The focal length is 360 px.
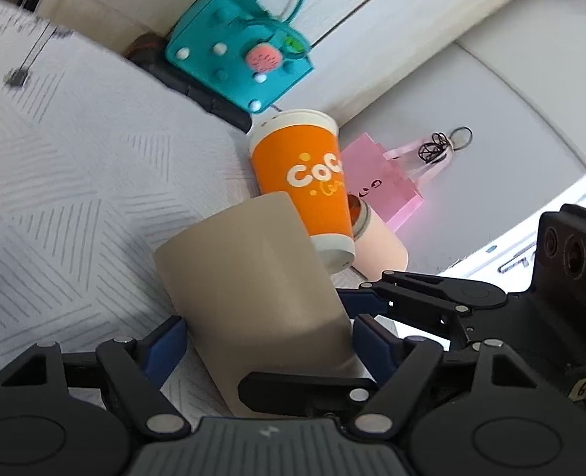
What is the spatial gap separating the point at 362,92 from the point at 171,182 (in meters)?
1.057

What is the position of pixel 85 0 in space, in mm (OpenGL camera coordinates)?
(-473, 564, -584)

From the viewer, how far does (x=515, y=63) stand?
85.7cm

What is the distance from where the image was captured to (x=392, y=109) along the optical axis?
1.145 m

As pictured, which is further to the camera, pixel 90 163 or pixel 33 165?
pixel 90 163

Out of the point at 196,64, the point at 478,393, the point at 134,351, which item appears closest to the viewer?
the point at 478,393

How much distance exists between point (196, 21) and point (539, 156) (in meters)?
0.887

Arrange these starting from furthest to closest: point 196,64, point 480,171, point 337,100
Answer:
1. point 337,100
2. point 480,171
3. point 196,64

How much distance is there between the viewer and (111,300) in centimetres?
15.4

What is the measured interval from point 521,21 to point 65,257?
4.506ft

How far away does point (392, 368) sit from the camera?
11.4 centimetres

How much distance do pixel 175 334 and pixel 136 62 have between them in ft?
2.331

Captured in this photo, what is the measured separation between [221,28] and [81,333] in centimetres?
68.1

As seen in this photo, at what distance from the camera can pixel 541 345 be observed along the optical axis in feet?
0.429

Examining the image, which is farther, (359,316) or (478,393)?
(359,316)

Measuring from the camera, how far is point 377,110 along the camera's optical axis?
1188 millimetres

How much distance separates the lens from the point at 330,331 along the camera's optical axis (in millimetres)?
149

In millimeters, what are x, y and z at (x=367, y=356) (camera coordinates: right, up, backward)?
(31, -47, -135)

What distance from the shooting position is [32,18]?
183 millimetres

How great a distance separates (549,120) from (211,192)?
96.2 centimetres

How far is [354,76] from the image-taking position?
1.058 metres

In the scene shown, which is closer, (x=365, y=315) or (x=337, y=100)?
(x=365, y=315)

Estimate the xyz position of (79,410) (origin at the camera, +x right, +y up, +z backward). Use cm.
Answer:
(-4.1, -3.4, -5.4)
